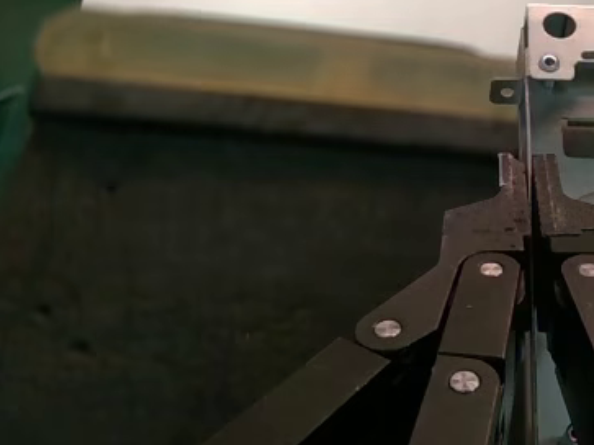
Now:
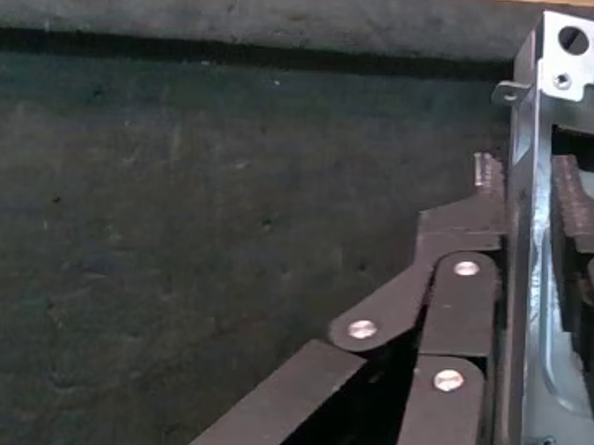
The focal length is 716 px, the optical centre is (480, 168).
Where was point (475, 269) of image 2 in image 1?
on the gripper
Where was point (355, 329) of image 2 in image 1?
on the gripper
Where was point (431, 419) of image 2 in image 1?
on the gripper
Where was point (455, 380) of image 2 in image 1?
on the gripper
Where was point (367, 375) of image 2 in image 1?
on the gripper
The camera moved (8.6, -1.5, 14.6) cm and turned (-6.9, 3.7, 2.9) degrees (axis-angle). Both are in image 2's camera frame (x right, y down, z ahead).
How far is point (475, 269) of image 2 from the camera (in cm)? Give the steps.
Match in image 1: it moves with the camera, so can't triangulate
Depth by eye ≈ 11.2 cm
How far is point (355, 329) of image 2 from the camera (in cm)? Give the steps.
Match in image 1: it moves with the camera, so can't triangulate
Depth by eye ≈ 9.9 cm
